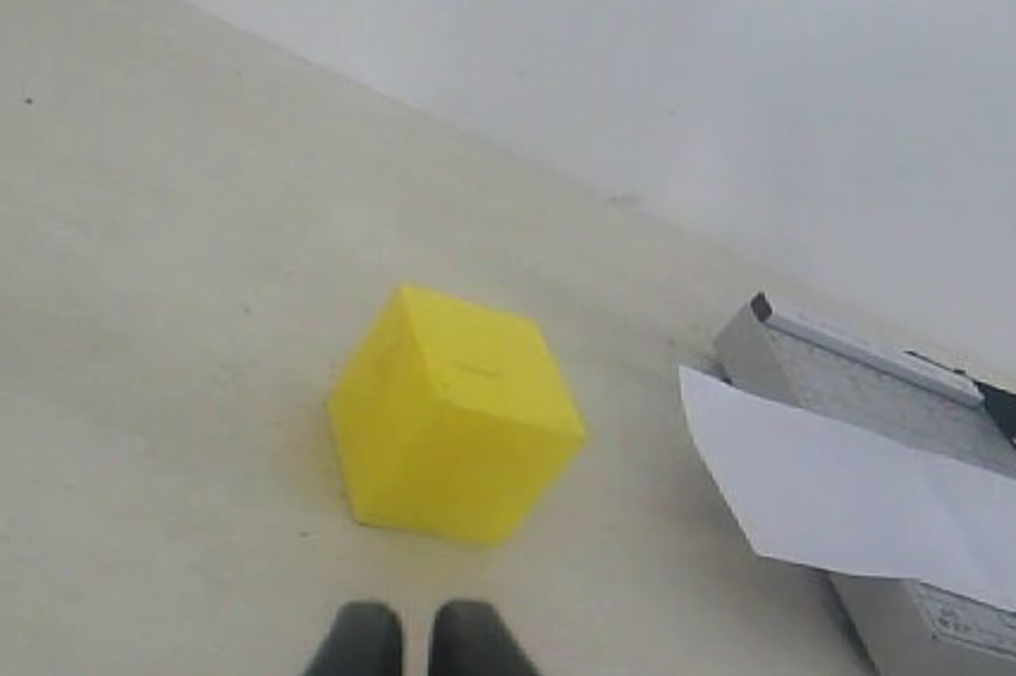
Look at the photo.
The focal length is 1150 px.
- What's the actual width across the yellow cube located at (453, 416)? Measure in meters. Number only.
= 0.089
